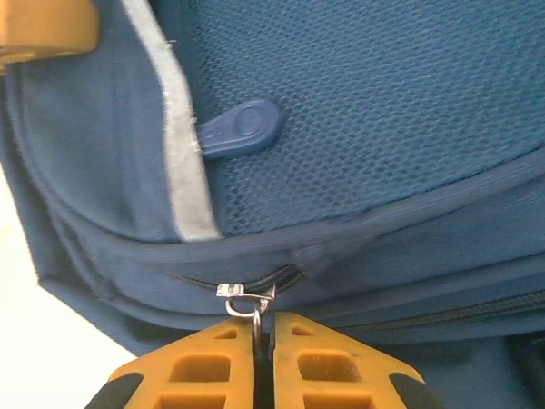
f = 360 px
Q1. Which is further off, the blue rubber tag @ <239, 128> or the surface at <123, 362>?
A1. The surface at <123, 362> sits farther back.

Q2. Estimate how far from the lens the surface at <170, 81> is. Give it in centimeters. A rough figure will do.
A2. That's 10 centimeters.

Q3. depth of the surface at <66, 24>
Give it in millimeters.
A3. The surface at <66, 24> sits about 112 millimeters away.

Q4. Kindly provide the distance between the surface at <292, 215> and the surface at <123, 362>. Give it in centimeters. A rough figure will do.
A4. It's about 17 centimeters.

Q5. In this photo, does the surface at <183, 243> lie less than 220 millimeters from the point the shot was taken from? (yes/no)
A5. yes

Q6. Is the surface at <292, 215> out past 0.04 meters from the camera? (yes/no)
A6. yes

